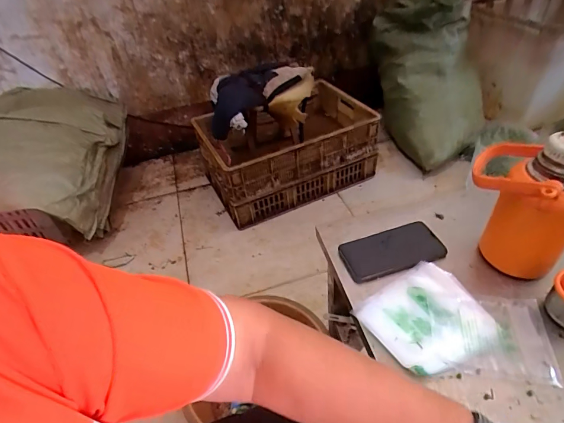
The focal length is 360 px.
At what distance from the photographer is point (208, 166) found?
1.48 metres

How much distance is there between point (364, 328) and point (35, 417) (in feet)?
1.25

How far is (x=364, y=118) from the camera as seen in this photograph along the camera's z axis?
1466mm

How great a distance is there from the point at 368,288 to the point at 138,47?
60.98 inches

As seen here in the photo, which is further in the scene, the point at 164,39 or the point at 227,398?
the point at 164,39

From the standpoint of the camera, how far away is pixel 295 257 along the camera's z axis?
3.902 feet

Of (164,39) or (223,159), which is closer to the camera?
(223,159)

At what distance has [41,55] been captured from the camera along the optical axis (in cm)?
153.4

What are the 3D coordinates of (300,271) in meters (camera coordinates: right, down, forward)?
(0.059, 0.193, 1.169)

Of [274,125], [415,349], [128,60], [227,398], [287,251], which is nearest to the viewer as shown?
[227,398]

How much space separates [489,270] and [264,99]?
849 millimetres

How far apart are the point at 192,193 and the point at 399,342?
129.9 cm

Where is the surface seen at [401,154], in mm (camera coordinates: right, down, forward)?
(552, -262, 1667)

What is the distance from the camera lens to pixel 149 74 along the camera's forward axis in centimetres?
166.2

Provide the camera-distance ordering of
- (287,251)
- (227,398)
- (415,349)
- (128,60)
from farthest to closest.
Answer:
(128,60), (287,251), (415,349), (227,398)

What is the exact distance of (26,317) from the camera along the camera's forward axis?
0.573 ft

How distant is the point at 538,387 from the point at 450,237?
248mm

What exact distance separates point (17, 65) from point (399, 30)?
1557 mm

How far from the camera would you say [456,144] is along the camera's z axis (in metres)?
1.56

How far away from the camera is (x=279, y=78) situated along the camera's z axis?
1199 mm

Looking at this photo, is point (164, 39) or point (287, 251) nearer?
point (287, 251)

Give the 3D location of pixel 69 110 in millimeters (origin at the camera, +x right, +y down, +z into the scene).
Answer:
(-901, -429, 1514)

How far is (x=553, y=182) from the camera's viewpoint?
0.42m
